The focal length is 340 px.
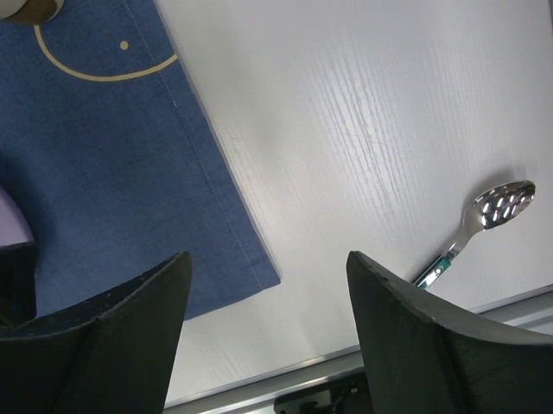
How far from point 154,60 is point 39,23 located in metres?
0.087

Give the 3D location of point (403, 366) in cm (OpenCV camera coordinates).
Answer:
(3.3, 4.0, 8.6)

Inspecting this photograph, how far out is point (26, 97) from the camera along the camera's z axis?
11.12 inches

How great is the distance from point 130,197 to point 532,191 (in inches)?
14.01

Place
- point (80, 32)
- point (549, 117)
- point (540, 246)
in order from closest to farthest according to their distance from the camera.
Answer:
point (80, 32)
point (549, 117)
point (540, 246)

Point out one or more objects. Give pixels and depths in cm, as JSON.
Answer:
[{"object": "green-handled spoon", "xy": [483, 216], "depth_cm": 30.3}]

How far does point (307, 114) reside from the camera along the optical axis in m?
0.288

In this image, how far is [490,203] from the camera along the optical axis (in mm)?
294

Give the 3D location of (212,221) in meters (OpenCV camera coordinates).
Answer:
(-0.060, 0.011, 0.322)

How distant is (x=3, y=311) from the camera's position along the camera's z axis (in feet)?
0.702

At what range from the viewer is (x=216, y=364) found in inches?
15.37

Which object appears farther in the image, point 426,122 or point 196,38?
point 426,122

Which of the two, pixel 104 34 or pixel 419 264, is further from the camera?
pixel 419 264

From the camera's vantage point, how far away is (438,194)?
0.312 m

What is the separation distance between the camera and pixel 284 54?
271mm

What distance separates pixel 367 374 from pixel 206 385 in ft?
1.128

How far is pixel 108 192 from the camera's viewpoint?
31.3 centimetres

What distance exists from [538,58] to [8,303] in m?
0.431
